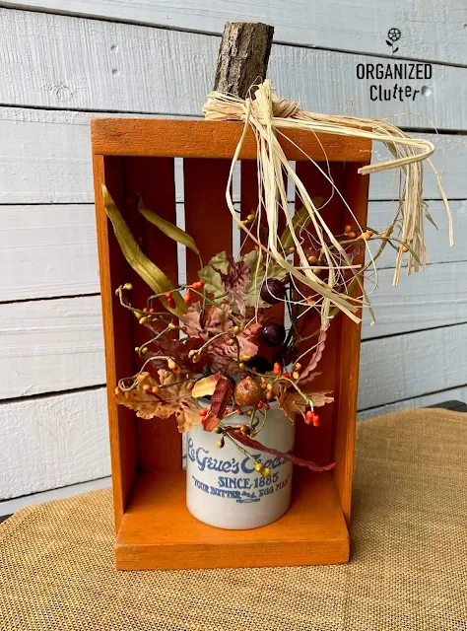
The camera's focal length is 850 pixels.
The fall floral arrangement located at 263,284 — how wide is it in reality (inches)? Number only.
9.3
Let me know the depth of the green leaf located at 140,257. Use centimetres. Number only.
76.4
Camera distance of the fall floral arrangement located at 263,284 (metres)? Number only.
0.754
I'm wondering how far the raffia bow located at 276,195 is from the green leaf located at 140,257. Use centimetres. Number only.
14.0
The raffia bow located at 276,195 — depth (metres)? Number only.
0.710
